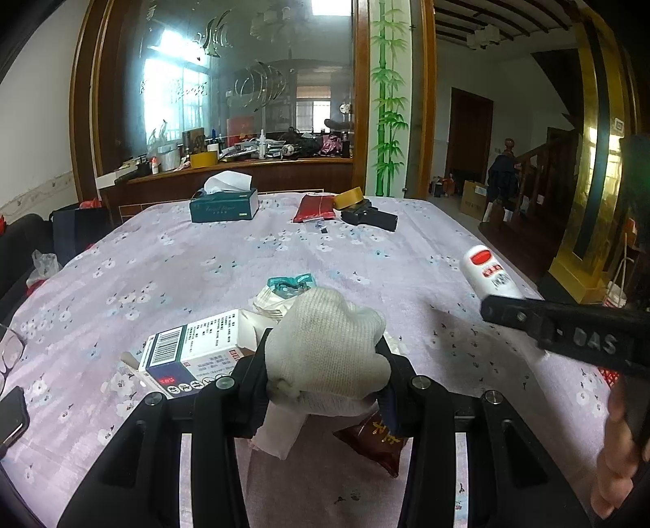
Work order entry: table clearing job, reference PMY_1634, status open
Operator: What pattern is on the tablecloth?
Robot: Small flowers
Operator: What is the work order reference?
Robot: PMY_1634
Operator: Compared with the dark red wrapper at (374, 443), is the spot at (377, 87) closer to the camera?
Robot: no
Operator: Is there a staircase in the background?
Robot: Yes, on the right
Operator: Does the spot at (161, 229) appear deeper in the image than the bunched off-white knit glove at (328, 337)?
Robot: yes
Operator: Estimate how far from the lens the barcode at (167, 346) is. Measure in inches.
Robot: approx. 5.1 inches
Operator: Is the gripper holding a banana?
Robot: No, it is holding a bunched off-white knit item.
